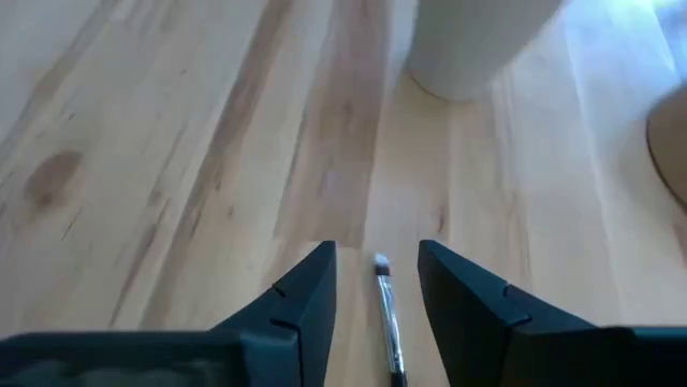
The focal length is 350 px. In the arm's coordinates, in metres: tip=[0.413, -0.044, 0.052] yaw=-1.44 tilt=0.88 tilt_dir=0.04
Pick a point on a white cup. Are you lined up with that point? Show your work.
White cup: at (473, 32)
Going straight down, the gripper lands at: (359, 296)
Gap right in the picture ≈ 0.053 m
Gap up in the picture ≈ 0.119 m
Picture right, in the arm's axes = (cos(yaw), sin(yaw)) = (cos(-1.44), sin(-1.44)) = (0.130, -0.991)
Picture up, in the arm's axes = (-sin(yaw), cos(yaw)) = (0.991, 0.130)
Move = gap right × picture right + gap up × picture up = 0.053 × (0.130, -0.991) + 0.119 × (0.991, 0.130) = (0.125, -0.037) m
Target = tip + move = (0.413, -0.044) + (0.125, -0.037) = (0.538, -0.081) m
Length of the move = √(0.125² + (-0.037)²) = 0.130 m
Lined up (within 0.02 m)? 0.130 ≥ 0.02, so no
